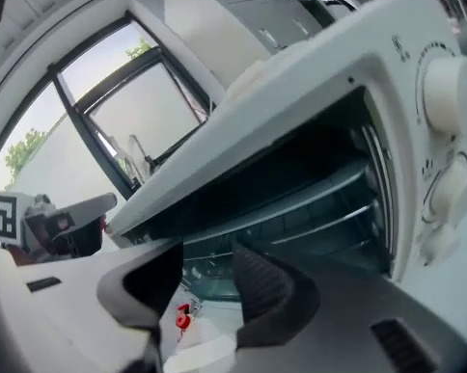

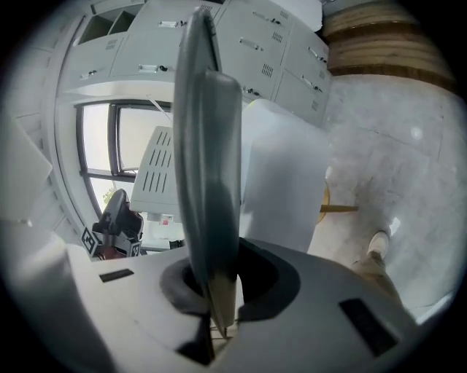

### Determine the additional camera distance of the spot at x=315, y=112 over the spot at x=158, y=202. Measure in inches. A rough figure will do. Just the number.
14

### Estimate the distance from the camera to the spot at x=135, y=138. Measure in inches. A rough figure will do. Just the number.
40

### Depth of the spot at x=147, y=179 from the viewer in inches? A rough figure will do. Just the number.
9

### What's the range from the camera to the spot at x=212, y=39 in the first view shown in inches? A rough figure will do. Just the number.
20

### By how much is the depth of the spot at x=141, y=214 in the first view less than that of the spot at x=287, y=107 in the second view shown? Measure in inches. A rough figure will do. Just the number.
17

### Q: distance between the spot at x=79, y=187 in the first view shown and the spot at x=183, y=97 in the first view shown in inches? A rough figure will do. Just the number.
47

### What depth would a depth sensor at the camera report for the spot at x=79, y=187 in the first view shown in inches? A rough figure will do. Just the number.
30

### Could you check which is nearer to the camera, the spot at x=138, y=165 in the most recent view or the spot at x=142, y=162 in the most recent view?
spot at x=142, y=162 in the most recent view

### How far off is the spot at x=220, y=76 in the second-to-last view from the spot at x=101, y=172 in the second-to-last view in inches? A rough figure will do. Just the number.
42

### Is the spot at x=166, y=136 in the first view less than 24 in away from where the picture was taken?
no

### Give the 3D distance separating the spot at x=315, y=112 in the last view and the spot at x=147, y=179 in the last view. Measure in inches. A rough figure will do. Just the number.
39

